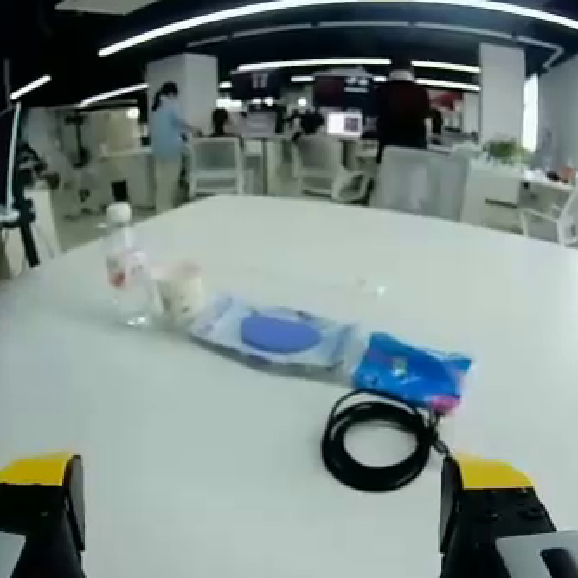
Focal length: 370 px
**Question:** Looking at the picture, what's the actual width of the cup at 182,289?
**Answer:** ~59mm

